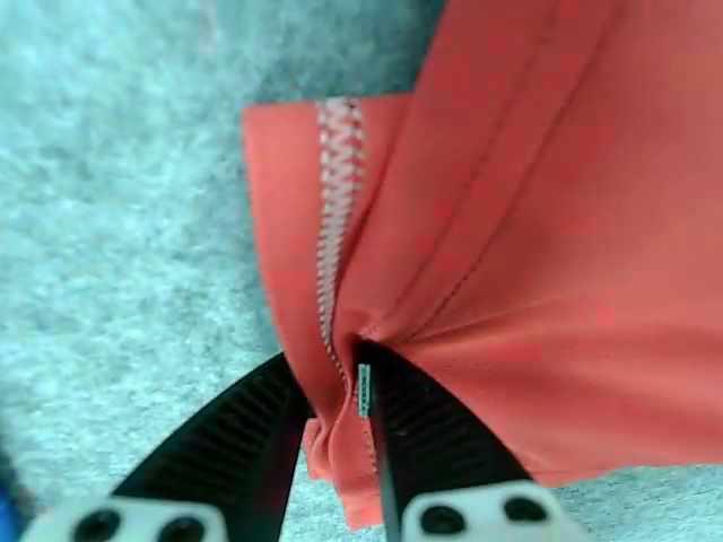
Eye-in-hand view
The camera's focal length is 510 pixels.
In this picture, how far from the camera is the spot at (87, 250)?
Answer:
8.9 centimetres.
distance camera the spot at (197, 360)
Answer:
11.5 centimetres.
What is the Euclidean distance between the spot at (397, 307) and the spot at (105, 239)?
Answer:
5.8 centimetres.
Tell me the distance from the viewpoint to the spot at (150, 279).
Answer:
9.6 centimetres.
Give the depth of the spot at (105, 239) relative to the camera.
Answer:
8.8 centimetres.
distance from camera to the spot at (397, 307)?
Answer:
10.9 centimetres.
Tell me how far into the scene the spot at (46, 325) sits, measured from the camera.
Answer:
10.2 centimetres.
Distance of the spot at (72, 255) from the lens?
Answer:
9.0 centimetres.
